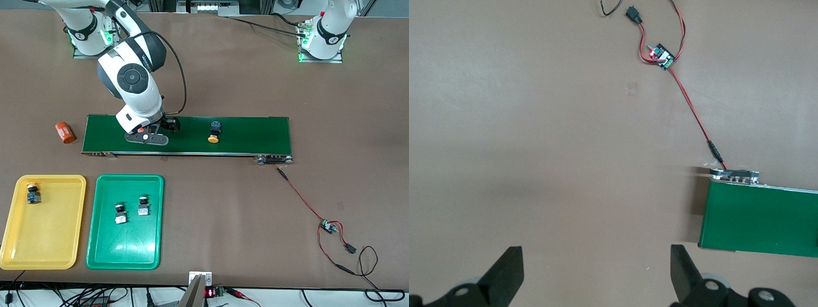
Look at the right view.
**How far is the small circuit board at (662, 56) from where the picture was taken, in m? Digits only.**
0.545

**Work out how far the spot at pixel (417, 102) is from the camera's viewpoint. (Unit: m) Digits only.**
0.554

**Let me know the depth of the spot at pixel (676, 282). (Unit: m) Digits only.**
0.134

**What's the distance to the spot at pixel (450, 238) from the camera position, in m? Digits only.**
0.598

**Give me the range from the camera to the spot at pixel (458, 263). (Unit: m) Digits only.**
0.607

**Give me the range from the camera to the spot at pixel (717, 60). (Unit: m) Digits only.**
0.558

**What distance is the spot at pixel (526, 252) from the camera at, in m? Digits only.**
0.609

